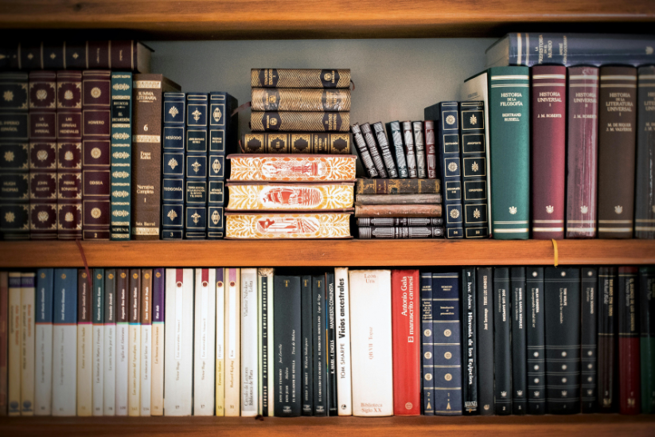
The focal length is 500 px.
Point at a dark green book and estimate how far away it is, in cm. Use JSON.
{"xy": [510, 151], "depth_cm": 68.4}
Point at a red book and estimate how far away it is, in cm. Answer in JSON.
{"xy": [548, 151], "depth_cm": 68.0}
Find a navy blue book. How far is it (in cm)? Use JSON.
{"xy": [173, 167], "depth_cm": 70.2}
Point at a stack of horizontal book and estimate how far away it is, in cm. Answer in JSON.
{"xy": [399, 208], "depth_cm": 70.6}
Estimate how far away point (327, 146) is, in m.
0.71
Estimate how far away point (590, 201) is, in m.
0.69
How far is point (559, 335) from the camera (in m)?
0.69
